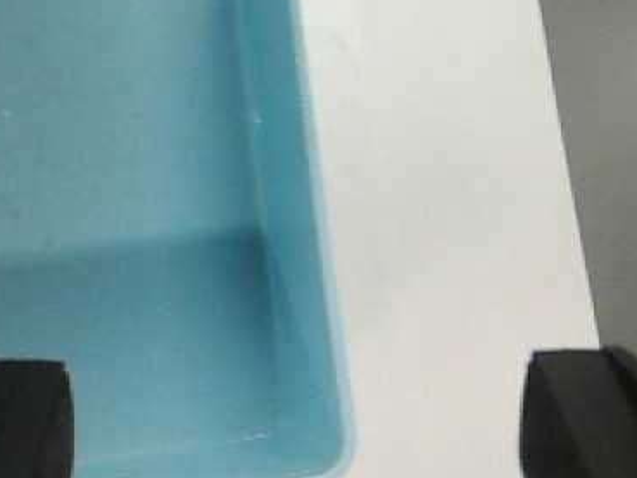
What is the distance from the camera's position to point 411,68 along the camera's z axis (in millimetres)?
368

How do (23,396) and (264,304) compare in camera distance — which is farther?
(264,304)

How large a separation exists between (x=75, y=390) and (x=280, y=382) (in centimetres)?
9.1

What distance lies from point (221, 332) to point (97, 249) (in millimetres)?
60

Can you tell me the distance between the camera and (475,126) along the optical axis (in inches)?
14.72

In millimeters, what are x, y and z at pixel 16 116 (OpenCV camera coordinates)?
(-122, -50, 343)

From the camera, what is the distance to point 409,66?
1.209 feet

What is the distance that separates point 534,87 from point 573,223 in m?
0.07

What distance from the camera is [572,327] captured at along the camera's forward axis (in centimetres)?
36.5

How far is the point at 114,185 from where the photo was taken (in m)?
0.34

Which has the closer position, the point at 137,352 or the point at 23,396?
the point at 23,396

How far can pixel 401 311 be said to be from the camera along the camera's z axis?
0.35 m

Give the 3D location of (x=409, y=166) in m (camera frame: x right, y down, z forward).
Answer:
(0.039, -0.031, 0.362)

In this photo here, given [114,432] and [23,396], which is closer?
[23,396]

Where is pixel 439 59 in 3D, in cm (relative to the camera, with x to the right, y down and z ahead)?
(5.3, -7.9, 37.3)

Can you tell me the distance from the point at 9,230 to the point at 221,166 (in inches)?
3.41

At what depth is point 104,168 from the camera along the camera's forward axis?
0.34 meters

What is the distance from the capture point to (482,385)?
13.73 inches

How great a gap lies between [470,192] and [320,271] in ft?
0.32

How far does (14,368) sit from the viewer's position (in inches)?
4.15

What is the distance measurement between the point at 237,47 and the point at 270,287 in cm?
10.0
